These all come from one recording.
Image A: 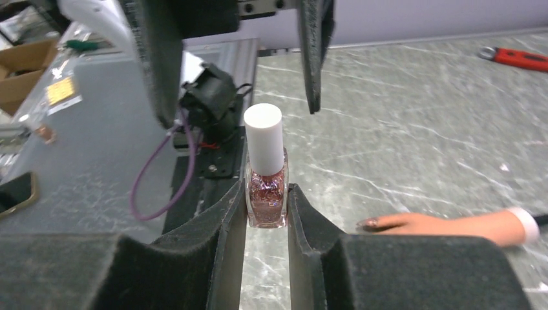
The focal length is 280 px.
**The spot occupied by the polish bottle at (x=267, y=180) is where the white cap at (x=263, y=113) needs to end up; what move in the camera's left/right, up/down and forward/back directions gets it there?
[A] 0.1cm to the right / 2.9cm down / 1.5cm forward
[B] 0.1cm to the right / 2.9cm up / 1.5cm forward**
[A] 0.1cm to the right / 2.9cm down / 1.5cm forward

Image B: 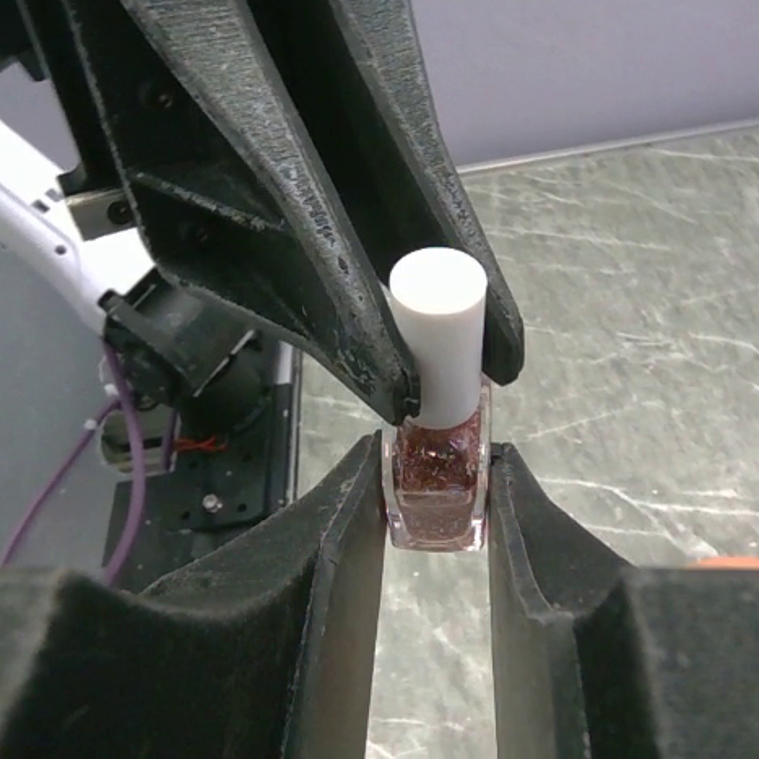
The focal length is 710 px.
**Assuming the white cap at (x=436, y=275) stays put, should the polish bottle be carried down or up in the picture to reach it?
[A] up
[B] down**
[A] up

